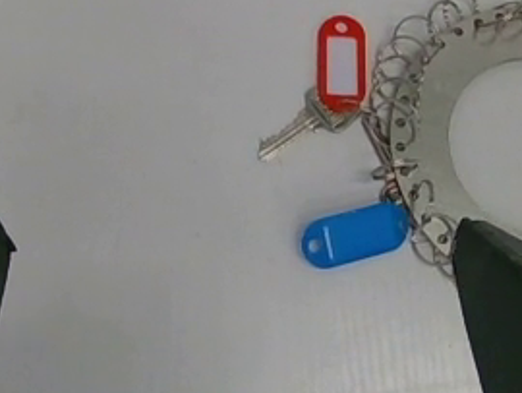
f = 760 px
Reading the picture downward from its upper edge, which comes last, the small key at (316, 117) or the red tag at (341, 37)?
the small key

Scanning the photo from top to bottom, which of the small key at (316, 117) or the red tag at (341, 37) would you reach first?
the red tag

Pushing the red tag at (341, 37) leftward: does that bring it nearer the image centre?
yes

